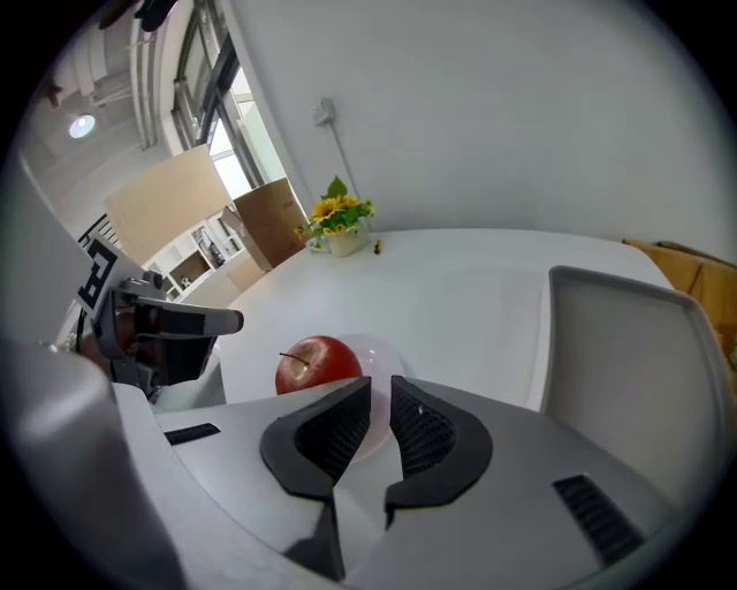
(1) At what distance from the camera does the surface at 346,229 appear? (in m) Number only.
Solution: 0.440
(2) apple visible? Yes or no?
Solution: yes
